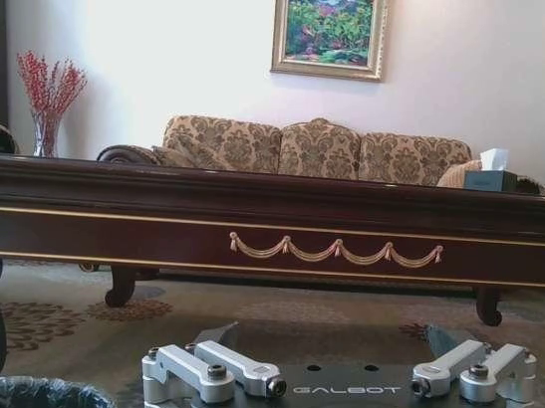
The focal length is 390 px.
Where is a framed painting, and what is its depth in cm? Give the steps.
Pixel: (324, 37)
Endpoints: (274, 32), (383, 40)
Size in the image = √((383 - 274)² + (40 - 32)²) = 109 px
Physical size ≈ 77.6 cm
Distance from the camera = focal length × physical size / size in the image = 390 × 77.6 / 109 = 277.7 cm
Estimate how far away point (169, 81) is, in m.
2.730
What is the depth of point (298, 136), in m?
2.558
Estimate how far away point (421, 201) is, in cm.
80.6
